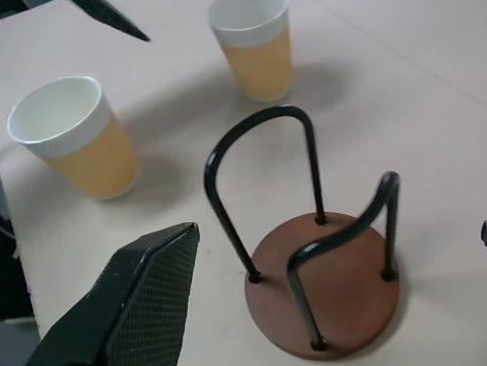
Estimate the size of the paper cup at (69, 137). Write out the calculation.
Real size ~ 9.8 cm
Endpoints: (43, 87), (101, 199)
Size in the image = sqrt((101 - 43)**2 + (199 - 87)**2) = 126 px
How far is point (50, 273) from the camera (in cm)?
31.2
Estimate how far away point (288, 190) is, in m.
0.33
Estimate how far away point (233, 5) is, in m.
0.37
